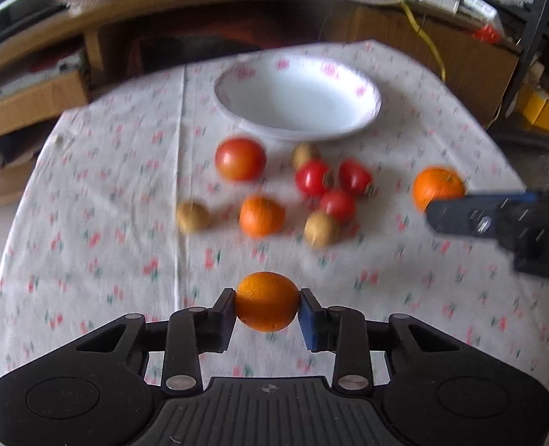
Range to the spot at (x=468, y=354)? About 0.063 m.
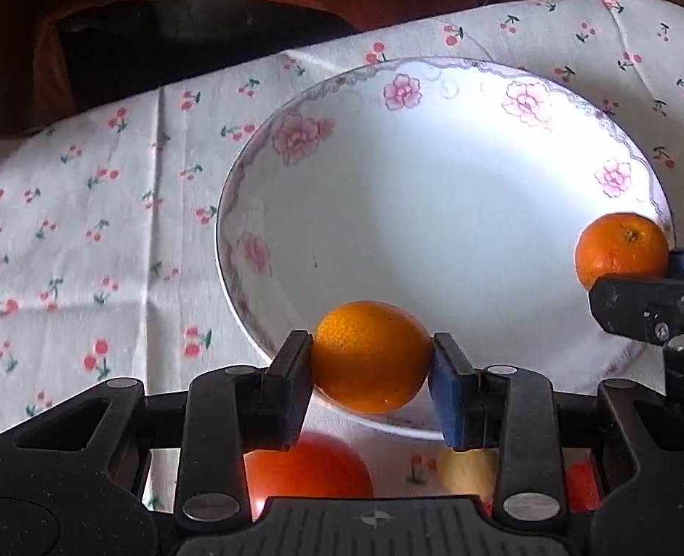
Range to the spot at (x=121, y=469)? About 0.078 m.
